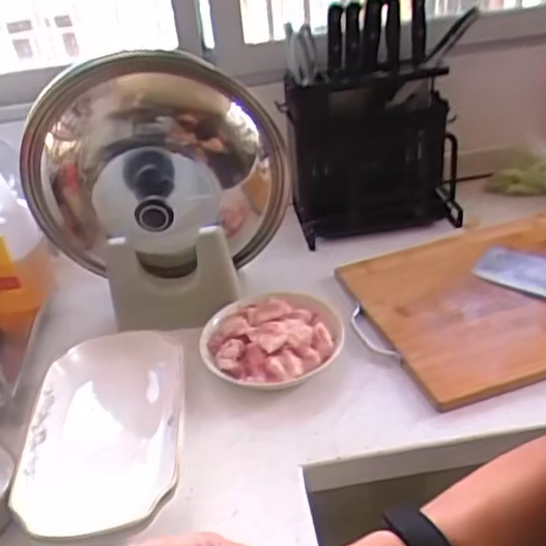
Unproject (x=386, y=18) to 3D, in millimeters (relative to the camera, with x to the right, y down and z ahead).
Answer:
(158, -354, 897)

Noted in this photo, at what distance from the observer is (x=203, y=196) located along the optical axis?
0.92m

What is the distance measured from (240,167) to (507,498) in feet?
1.99

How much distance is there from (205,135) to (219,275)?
0.19m

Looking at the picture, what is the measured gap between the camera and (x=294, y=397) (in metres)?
0.75

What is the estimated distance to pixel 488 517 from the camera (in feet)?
1.26

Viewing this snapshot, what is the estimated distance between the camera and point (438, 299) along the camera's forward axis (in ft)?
2.82

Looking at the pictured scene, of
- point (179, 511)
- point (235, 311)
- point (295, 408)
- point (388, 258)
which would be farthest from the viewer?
point (388, 258)

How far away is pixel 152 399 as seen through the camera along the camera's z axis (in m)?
0.74

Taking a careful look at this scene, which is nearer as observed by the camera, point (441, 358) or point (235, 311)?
point (441, 358)

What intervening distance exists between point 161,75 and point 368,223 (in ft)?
1.37

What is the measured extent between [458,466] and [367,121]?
0.51 m

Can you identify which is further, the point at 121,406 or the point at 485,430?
the point at 121,406

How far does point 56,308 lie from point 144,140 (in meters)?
0.28

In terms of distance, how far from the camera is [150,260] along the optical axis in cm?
88.0

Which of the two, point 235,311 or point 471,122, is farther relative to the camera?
point 471,122

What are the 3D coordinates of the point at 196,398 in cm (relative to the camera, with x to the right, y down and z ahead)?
(-8.8, 14.3, 74.6)

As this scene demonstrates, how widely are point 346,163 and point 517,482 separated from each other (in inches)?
27.57

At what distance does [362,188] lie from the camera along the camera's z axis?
1.07 meters

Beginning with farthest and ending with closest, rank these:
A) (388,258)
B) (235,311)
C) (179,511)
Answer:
(388,258) > (235,311) > (179,511)

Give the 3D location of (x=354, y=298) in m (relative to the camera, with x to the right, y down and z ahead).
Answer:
(0.110, 0.035, 0.877)

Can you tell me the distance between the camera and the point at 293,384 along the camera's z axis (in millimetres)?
752

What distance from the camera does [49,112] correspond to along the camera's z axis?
0.83 m
